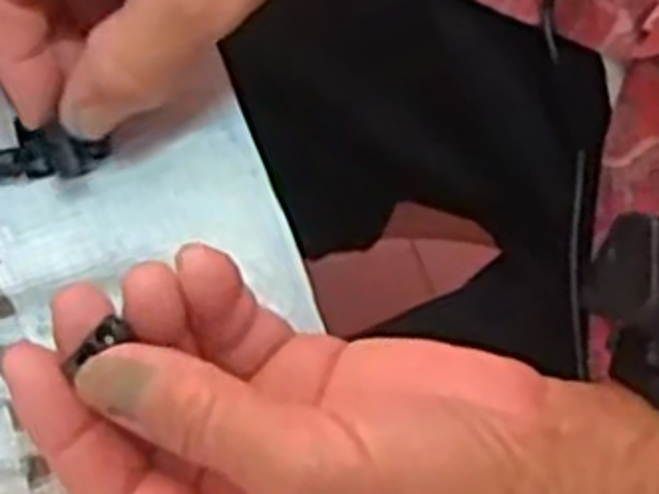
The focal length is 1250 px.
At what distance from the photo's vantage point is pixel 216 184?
0.37 m

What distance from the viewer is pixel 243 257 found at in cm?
36.0

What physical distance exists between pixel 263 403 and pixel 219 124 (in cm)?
11.9

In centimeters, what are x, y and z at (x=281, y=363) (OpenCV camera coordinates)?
(-1.2, 3.0, 32.4)

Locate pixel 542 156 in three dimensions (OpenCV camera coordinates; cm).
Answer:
(8.4, -3.5, 49.8)

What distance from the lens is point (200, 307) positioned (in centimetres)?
30.7

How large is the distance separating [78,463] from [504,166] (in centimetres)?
25.6

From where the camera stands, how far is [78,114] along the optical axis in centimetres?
34.6

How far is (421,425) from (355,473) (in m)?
0.02

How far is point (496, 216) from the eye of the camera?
19.69 inches

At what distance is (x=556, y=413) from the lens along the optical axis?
0.29 m

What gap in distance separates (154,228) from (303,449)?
113 mm

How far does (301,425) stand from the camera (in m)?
0.28

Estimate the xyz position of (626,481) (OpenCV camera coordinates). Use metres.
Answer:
(0.068, 0.054, 0.284)

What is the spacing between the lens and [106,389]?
0.948 ft

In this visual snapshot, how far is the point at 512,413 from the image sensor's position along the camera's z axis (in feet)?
0.95
